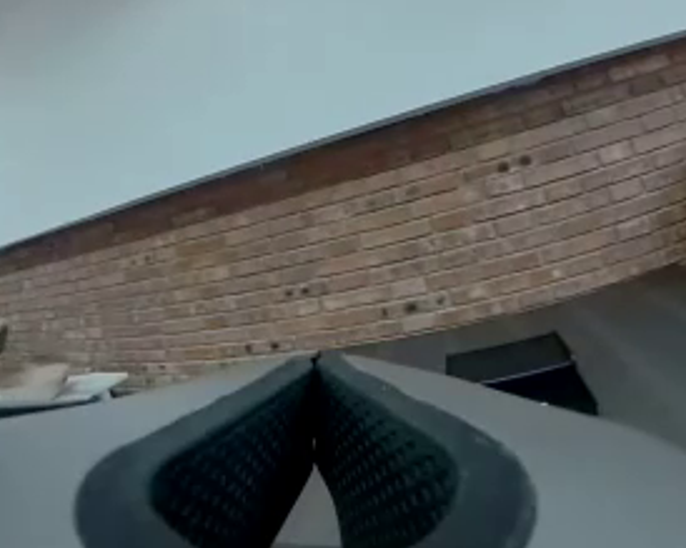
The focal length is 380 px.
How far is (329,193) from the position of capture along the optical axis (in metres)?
1.217

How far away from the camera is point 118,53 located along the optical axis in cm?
116.3

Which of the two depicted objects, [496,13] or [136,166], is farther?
[136,166]

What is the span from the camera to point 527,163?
1050 mm

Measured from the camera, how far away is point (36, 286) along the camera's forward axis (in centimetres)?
170.4

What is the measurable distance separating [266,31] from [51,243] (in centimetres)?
150.8

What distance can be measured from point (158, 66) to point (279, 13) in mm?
502

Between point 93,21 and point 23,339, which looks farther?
point 23,339

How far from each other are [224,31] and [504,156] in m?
1.007

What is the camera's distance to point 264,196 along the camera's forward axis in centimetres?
127.4

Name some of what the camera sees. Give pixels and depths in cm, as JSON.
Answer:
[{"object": "container", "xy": [506, 359], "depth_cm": 74.8}]

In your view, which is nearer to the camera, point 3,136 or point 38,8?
point 38,8

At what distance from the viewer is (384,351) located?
1173 mm

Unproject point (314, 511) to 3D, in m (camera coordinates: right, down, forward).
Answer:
(-0.040, 0.371, 0.573)

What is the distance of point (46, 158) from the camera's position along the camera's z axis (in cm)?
136.0

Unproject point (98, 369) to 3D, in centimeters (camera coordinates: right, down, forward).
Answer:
(-114.0, 50.5, 165.4)

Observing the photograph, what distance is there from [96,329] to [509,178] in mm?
1819

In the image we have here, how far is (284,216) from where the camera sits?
1.271 m
